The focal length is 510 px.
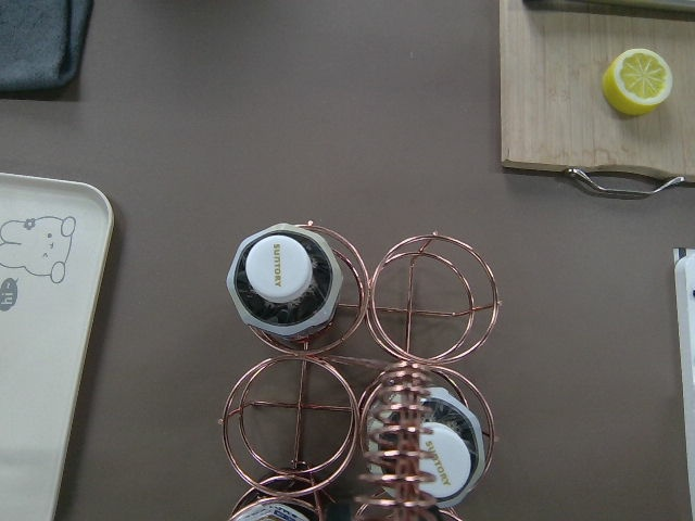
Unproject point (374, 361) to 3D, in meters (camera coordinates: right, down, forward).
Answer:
(0.023, 0.086, 0.442)

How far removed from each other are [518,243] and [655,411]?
192mm

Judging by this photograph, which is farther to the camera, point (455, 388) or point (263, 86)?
point (263, 86)

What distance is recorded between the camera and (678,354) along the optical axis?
1.518 ft

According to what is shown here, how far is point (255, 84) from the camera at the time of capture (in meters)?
0.484

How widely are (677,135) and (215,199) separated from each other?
17.64 inches

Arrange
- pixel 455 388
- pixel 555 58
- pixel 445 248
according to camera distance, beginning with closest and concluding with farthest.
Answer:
pixel 455 388 → pixel 445 248 → pixel 555 58

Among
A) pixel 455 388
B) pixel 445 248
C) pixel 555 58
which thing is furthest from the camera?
pixel 555 58

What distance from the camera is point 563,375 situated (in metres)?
0.452

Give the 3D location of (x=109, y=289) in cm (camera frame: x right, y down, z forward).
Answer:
(-20.7, 2.2, 43.8)

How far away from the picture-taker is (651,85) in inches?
18.78

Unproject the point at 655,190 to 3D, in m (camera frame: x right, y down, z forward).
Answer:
(0.296, -0.070, 0.486)

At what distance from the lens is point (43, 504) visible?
1.316 feet

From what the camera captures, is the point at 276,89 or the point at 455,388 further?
the point at 276,89

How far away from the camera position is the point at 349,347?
0.443 metres

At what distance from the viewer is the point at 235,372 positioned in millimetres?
432

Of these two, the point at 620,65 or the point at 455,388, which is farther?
the point at 620,65

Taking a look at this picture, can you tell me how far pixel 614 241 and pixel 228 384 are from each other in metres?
0.378

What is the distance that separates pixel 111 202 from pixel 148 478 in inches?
9.40

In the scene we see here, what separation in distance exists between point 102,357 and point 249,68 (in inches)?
11.65

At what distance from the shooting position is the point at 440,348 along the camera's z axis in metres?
0.449

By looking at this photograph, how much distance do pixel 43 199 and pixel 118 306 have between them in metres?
0.119

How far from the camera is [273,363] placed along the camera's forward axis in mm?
431
